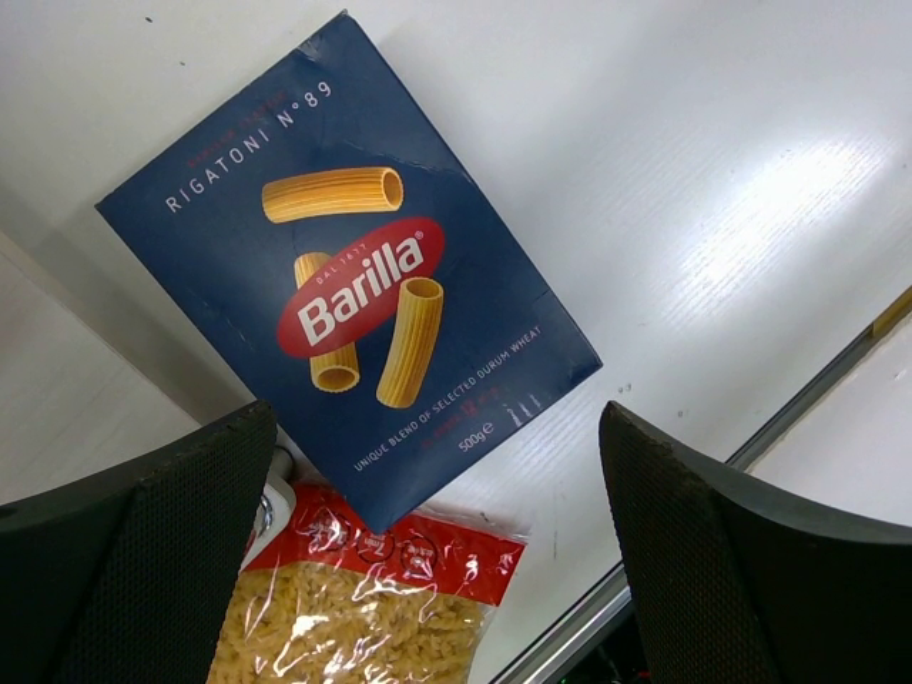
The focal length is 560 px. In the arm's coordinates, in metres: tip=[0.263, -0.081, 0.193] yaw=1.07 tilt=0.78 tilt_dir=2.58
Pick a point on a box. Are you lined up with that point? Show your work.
Box: pixel (311, 224)
Going straight down, the gripper lands at: (428, 360)
Offset right in the image ≈ -0.052 m
Offset up in the image ≈ 0.059 m
Image right, in the arm's axes = (cos(yaw), sin(yaw)) = (cos(1.07), sin(1.07)) = (0.480, 0.877)
Image up, in the arm's axes = (-sin(yaw), cos(yaw)) = (-0.877, 0.480)
Move = offset right × image right + offset up × image up = -0.052 × (0.480, 0.877) + 0.059 × (-0.877, 0.480) = (-0.077, -0.017) m
Target = tip + move = (0.263, -0.081) + (-0.077, -0.017) = (0.186, -0.098) m
Length of the move = √((-0.077)² + (-0.017)²) = 0.079 m
Lined up (within 0.02 m)? 0.079 ≥ 0.02, so no
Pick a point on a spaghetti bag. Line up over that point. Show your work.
Spaghetti bag: pixel (339, 602)
Going straight down, the gripper lands at: (428, 360)
Offset right in the image ≈ -0.049 m
Offset up in the image ≈ -0.143 m
Image right, in the arm's axes = (cos(yaw), sin(yaw)) = (cos(1.07), sin(1.07)) = (0.480, 0.877)
Image up, in the arm's axes = (-sin(yaw), cos(yaw)) = (-0.877, 0.480)
Move = offset right × image right + offset up × image up = -0.049 × (0.480, 0.877) + (-0.143) × (-0.877, 0.480) = (0.102, -0.112) m
Target = tip + move = (0.263, -0.081) + (0.102, -0.112) = (0.365, -0.193) m
Length of the move = √(0.102² + (-0.112)²) = 0.151 m
Lined up to begin with (within 0.02 m)? 0.151 ≥ 0.02, so no
